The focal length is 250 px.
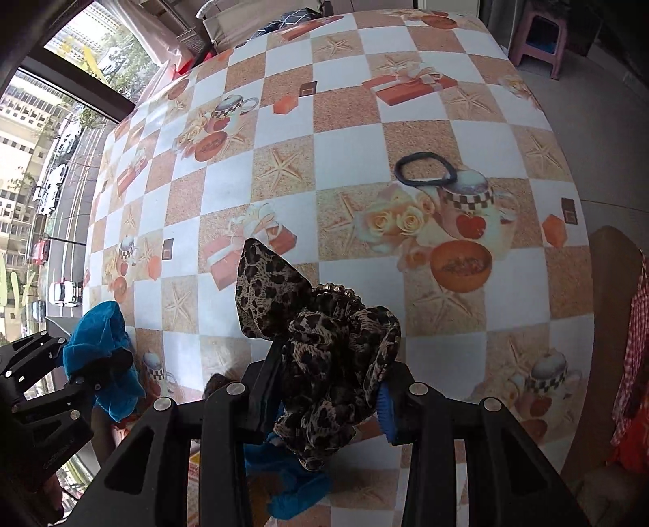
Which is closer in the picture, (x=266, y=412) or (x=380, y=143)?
(x=266, y=412)

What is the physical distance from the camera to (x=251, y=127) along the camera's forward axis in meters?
0.23

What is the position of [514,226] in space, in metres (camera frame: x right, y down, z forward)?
(0.153, -0.042, 0.161)

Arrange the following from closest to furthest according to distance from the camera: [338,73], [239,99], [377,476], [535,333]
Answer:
[535,333] → [377,476] → [338,73] → [239,99]

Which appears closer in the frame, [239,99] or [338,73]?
[338,73]

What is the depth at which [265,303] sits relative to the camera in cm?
11.0

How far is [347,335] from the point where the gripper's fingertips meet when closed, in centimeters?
3.1

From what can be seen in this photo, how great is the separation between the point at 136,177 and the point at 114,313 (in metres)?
0.30

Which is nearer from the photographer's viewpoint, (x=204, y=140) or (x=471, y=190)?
(x=471, y=190)

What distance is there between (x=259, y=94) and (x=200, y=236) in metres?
0.19

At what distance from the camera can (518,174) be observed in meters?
0.16

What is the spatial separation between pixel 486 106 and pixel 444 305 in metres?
0.21

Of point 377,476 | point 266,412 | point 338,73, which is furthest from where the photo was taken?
point 338,73

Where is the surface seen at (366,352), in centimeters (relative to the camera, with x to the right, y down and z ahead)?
(1.5, 3.0, 9.5)

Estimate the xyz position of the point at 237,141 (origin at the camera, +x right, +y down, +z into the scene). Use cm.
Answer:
(-10.1, -15.2, 23.7)

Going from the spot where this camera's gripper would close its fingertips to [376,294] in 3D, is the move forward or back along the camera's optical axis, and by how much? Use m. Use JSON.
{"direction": "forward", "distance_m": 0.058}

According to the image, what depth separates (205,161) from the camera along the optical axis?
0.25 meters

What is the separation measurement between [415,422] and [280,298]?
7.5cm

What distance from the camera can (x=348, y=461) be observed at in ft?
0.59

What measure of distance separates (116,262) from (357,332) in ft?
1.27

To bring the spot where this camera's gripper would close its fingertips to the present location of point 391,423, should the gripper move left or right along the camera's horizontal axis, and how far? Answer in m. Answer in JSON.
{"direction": "right", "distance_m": 0.019}

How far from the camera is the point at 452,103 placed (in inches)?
7.05

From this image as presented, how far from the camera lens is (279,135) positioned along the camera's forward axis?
223mm

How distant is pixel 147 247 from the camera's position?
0.26 meters

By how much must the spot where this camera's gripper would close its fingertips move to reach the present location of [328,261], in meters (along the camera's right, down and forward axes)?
(0.000, -0.049, 0.070)

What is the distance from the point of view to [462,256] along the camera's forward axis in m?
0.17

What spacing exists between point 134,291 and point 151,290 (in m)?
0.04
